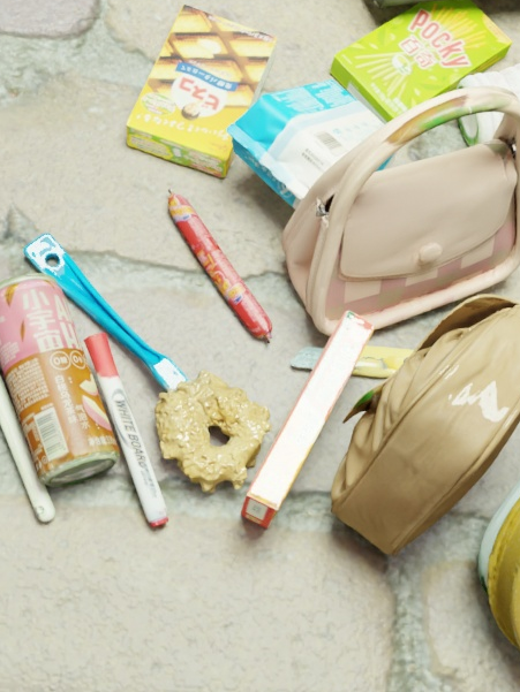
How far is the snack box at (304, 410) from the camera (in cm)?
77.5
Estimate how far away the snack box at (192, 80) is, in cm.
89.8
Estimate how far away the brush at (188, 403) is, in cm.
79.7
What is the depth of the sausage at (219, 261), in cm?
84.6
